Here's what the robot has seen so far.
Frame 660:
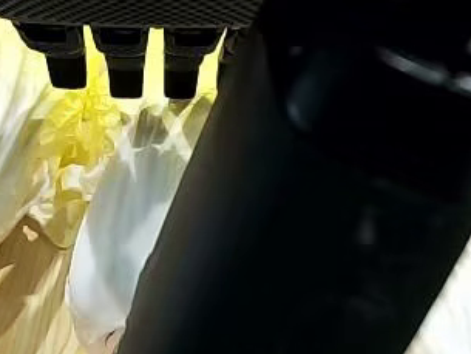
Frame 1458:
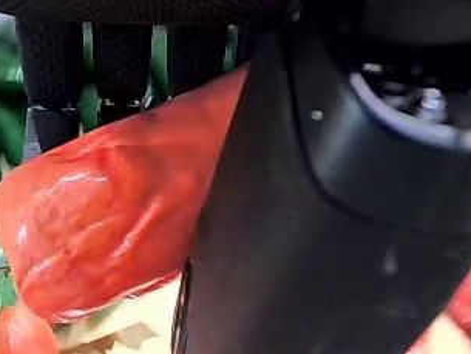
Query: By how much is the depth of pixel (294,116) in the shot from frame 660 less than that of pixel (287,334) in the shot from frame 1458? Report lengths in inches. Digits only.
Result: 1.1
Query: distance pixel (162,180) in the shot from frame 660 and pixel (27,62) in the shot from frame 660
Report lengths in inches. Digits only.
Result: 3.2
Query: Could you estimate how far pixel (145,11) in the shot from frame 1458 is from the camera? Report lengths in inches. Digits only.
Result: 3.1
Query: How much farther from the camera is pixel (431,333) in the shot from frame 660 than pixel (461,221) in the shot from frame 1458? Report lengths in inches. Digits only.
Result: 4.4
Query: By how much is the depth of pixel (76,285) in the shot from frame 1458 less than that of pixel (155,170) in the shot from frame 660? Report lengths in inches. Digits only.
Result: 2.6
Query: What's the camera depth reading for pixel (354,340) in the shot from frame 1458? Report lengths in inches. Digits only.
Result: 3.0
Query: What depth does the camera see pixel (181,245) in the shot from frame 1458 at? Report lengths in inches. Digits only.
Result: 3.6
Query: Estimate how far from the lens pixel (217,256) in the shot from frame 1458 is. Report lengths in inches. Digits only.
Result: 3.0
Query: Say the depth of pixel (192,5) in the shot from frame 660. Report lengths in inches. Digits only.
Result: 2.9
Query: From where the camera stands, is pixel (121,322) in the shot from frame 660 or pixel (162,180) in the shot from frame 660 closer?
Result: pixel (121,322) in the shot from frame 660
